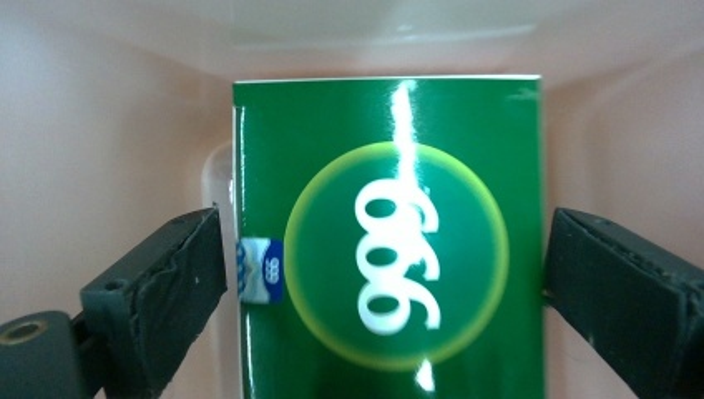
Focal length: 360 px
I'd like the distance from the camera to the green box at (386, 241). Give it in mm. 93mm.
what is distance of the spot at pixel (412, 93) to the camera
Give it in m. 0.093m.
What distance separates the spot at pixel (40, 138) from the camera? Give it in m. 0.165m.
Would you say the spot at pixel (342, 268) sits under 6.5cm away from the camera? Nope.
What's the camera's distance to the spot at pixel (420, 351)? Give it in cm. 9.2cm.
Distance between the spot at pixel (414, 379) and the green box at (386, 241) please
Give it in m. 0.036m.
